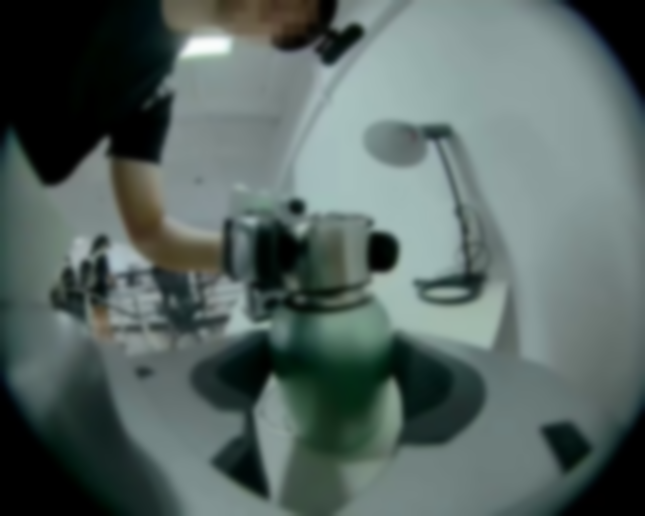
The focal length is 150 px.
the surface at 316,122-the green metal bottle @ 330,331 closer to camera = the green metal bottle @ 330,331
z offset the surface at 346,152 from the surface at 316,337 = 78.3 centimeters
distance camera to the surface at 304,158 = 157.0 centimeters
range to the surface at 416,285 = 41.0 centimeters
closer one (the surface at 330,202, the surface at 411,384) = the surface at 411,384
